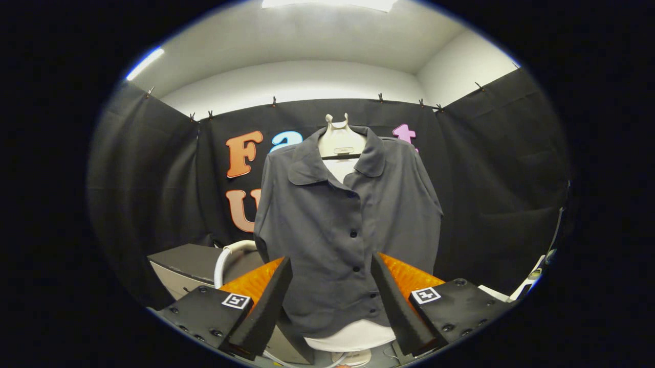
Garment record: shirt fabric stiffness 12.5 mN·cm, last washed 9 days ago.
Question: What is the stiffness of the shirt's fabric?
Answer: 12.5 mN·cm

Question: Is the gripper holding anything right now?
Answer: No, the gripper's jaws are open with nothing held between them.

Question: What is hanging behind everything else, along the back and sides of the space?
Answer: Black curtains are hanging there.

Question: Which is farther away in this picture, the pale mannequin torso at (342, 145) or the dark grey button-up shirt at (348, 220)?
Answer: The pale mannequin torso

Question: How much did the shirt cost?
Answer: I can't tell the shirt's price from the photo.

